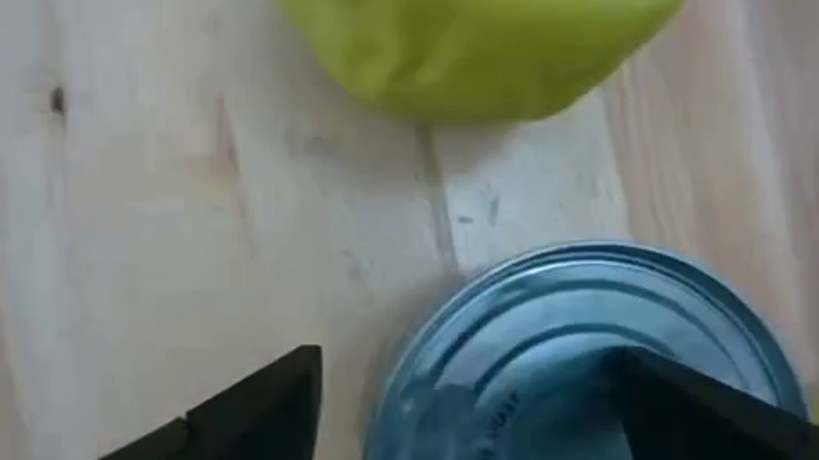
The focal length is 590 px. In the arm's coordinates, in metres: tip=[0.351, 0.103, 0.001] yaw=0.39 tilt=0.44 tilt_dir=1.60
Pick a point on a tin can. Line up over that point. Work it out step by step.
Tin can: at (587, 415)
Where the gripper would land: (473, 369)
Offset right in the picture ≈ 0.021 m
Offset up in the picture ≈ -0.007 m
Picture right, in the arm's axes = (cos(yaw), sin(yaw)) = (cos(0.39), sin(0.39)) = (0.925, 0.380)
Picture up, in the arm's axes = (-sin(yaw), cos(yaw)) = (-0.380, 0.925)
Move = offset right × picture right + offset up × picture up = 0.021 × (0.925, 0.380) + (-0.007) × (-0.380, 0.925) = (0.022, 0.002) m
Target = tip + move = (0.351, 0.103) + (0.022, 0.002) = (0.373, 0.105) m
Distance to move = √(0.022² + 0.002²) = 0.022 m
Lined up to begin with (within 0.02 m)? 0.022 ≥ 0.02, so no
